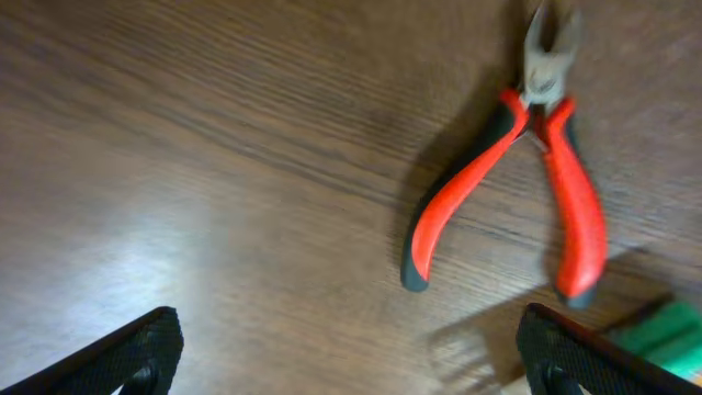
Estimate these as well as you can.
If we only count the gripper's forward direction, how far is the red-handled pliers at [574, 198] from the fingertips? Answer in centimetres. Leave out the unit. 4.3
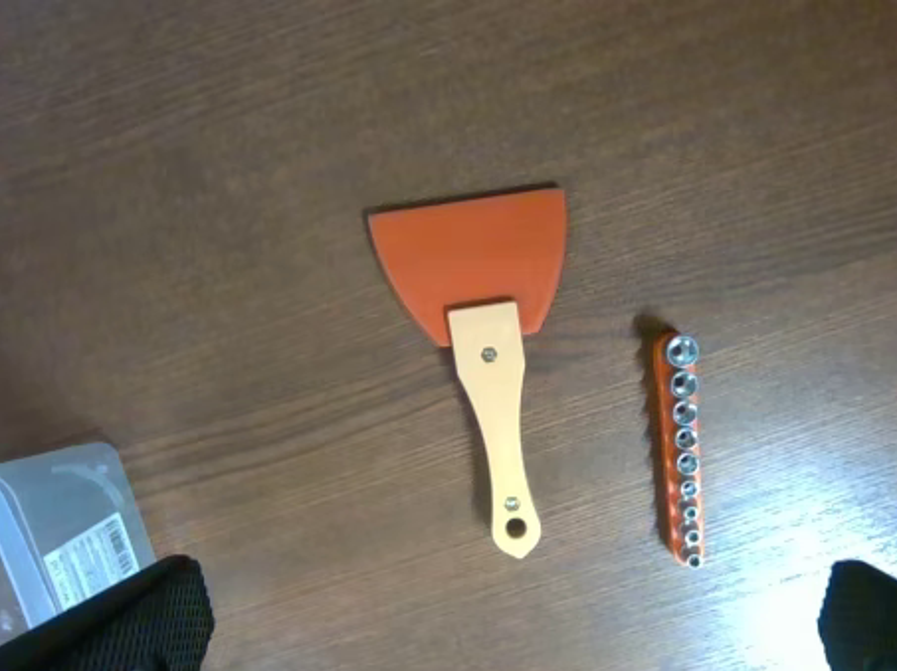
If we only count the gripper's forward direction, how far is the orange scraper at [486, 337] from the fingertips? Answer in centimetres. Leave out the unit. 21.9
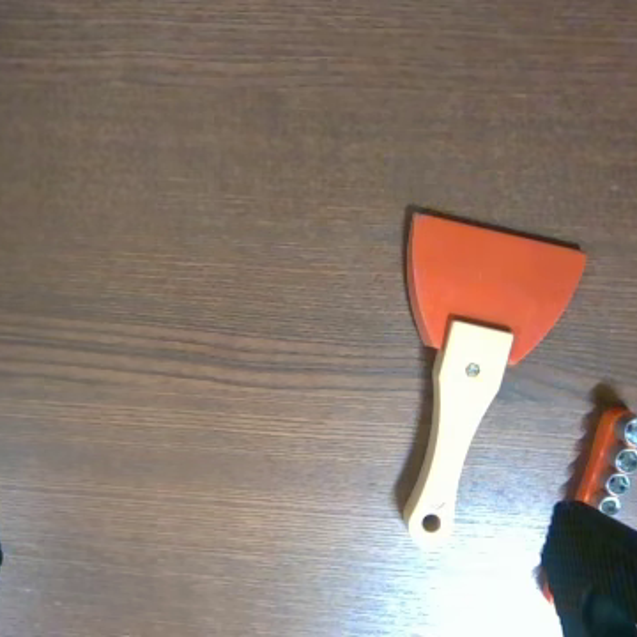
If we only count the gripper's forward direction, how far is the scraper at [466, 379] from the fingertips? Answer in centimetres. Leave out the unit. 19.9
